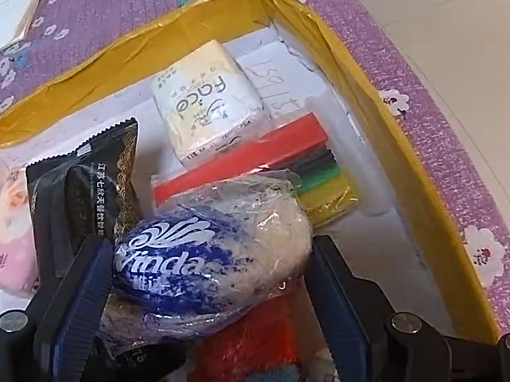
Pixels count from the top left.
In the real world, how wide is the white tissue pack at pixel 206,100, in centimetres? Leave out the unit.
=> 4.8
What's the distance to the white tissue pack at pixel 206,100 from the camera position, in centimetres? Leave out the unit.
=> 20.2
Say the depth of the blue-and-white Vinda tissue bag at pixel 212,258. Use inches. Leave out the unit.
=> 4.2
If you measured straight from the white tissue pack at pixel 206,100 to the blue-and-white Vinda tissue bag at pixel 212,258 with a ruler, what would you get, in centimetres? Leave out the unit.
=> 10.8
